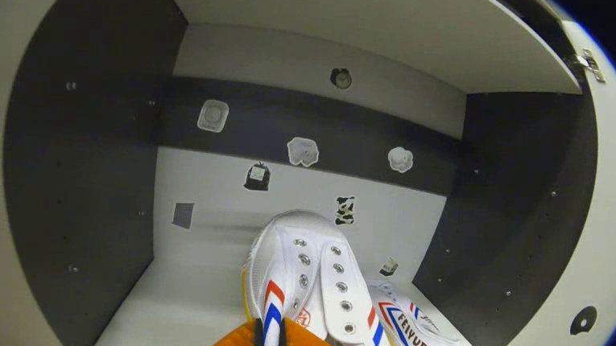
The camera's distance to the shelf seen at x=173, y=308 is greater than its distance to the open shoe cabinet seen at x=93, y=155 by 88mm.
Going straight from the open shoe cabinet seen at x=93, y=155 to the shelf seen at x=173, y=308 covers 219mm.
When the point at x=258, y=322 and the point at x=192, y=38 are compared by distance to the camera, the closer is the point at x=258, y=322.
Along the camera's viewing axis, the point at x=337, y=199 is 374mm out.
